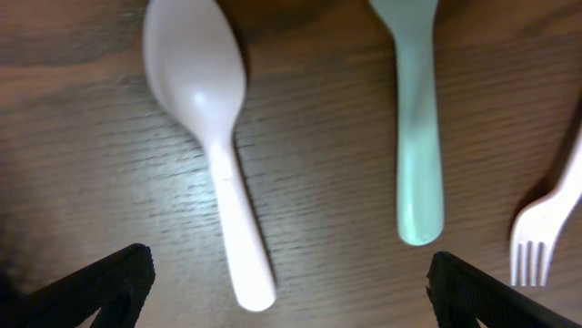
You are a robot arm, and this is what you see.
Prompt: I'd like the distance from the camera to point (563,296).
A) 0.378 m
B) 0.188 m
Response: B

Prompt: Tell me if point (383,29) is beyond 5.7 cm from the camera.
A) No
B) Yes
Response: B

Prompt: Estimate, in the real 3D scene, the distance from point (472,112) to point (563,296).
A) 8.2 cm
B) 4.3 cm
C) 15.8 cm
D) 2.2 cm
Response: C

